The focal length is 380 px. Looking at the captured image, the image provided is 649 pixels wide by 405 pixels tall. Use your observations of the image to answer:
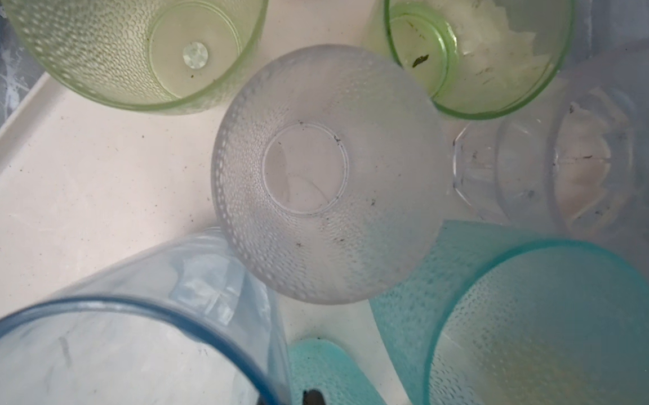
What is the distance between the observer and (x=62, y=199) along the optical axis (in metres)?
0.197

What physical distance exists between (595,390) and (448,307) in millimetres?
56

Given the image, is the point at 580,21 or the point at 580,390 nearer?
the point at 580,390

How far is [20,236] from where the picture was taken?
0.195 metres

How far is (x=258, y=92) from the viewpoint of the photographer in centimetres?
11.4

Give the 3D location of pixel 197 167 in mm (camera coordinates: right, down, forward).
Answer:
(-71, -18, 206)

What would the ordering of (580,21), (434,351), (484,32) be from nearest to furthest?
(434,351) → (484,32) → (580,21)

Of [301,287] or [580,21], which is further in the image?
[580,21]

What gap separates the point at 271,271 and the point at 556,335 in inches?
3.47

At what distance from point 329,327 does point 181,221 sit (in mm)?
104

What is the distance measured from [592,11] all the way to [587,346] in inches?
8.10

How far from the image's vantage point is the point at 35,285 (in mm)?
199

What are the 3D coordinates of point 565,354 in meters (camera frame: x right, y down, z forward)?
(0.073, 0.043, 0.122)

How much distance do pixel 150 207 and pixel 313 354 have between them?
4.58 inches

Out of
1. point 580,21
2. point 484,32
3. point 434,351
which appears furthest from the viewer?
point 580,21

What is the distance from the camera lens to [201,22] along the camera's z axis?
196 millimetres

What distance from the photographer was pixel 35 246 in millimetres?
197

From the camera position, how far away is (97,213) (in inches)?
7.88

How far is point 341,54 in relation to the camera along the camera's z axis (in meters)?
0.116

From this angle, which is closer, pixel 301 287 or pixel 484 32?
pixel 301 287

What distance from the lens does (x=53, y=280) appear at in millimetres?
200

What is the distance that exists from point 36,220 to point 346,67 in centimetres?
18.6

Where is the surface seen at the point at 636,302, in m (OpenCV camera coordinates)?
(0.093, 0.028, 0.121)
